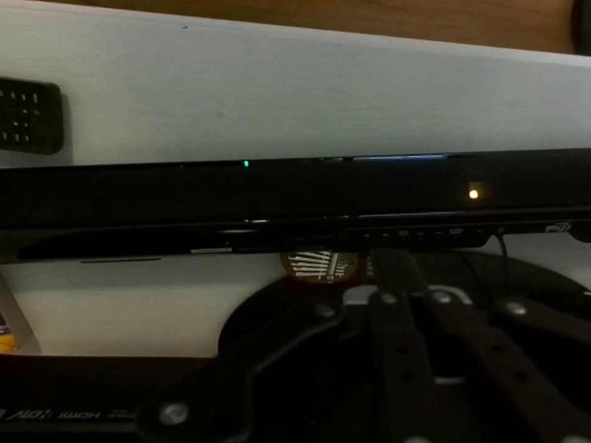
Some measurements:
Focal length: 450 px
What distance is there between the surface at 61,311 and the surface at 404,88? About 38.0 cm, straight-line.
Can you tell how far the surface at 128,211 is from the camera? Roughly 33.0 cm from the viewpoint.
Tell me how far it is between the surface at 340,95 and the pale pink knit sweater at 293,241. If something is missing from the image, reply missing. missing
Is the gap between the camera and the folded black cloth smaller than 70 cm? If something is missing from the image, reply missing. missing
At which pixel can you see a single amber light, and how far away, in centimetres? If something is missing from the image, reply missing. 474,195, 32.6 cm
